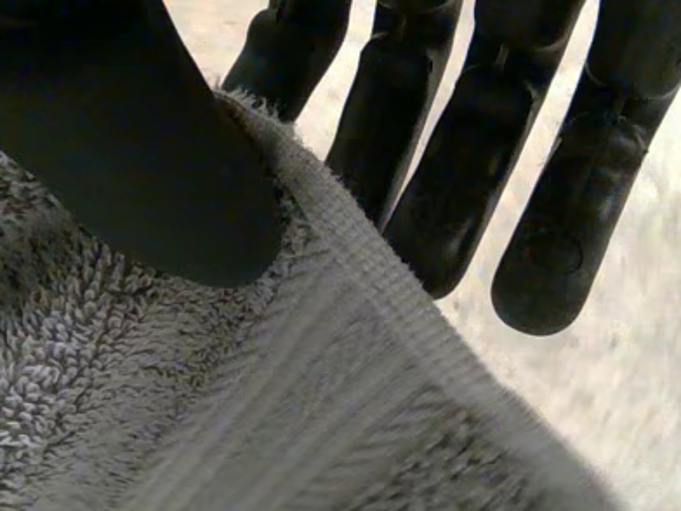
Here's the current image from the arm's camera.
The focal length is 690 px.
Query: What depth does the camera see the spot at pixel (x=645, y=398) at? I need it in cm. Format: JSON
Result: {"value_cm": 56.9}
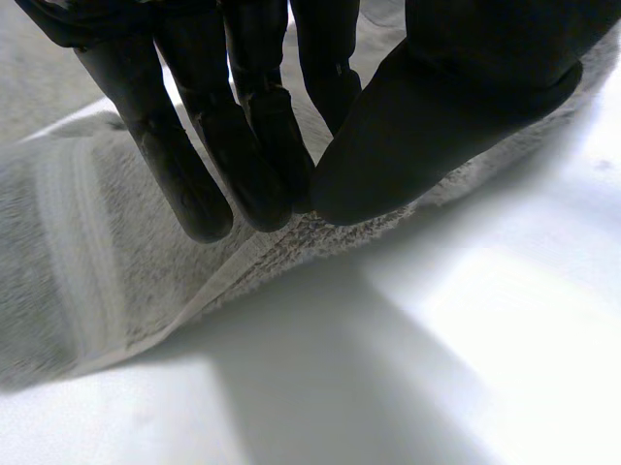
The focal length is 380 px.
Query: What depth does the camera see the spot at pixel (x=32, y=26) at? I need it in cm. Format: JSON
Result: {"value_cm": 58.9}
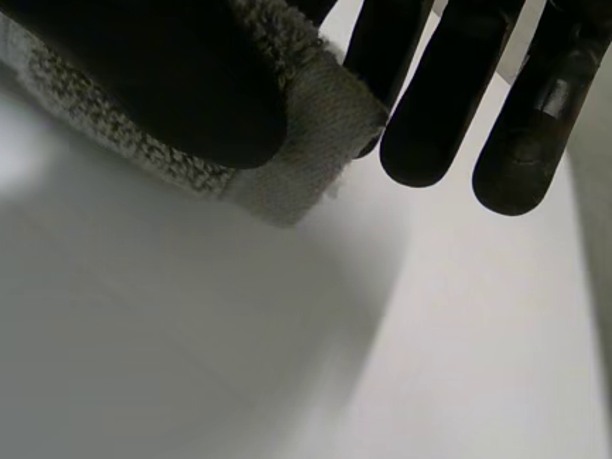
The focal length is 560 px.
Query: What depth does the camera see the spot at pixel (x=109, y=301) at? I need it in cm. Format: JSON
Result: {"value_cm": 13.8}
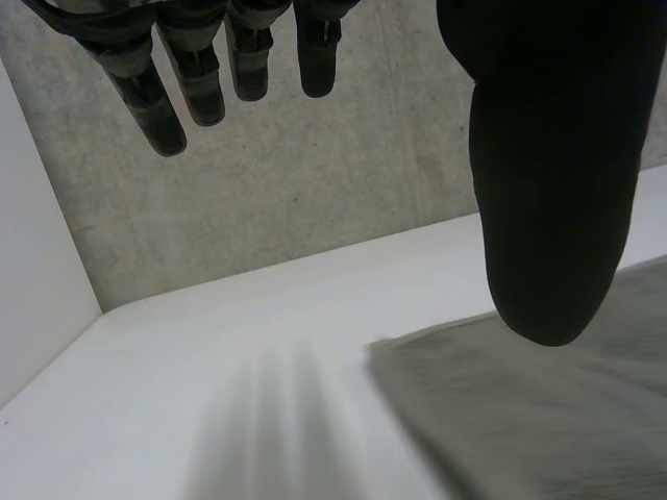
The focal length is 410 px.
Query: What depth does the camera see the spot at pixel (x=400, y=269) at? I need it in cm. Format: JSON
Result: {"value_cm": 53.1}
